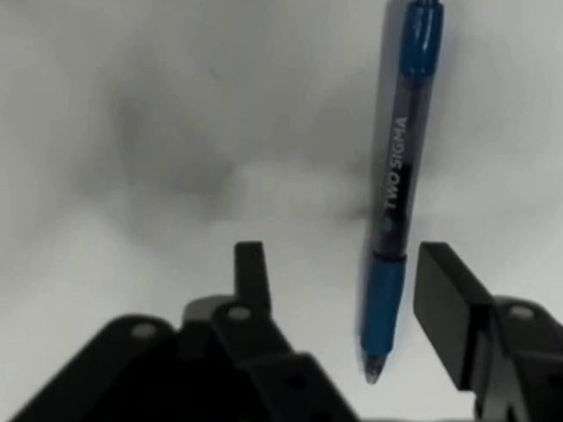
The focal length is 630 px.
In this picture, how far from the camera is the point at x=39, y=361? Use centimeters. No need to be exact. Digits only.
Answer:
22
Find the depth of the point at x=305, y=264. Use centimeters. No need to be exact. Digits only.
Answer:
21
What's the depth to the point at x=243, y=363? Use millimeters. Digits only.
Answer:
103
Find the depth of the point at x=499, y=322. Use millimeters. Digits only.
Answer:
127
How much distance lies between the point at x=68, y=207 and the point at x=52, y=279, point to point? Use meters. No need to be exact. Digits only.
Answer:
0.03
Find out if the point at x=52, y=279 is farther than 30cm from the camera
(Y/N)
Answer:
N
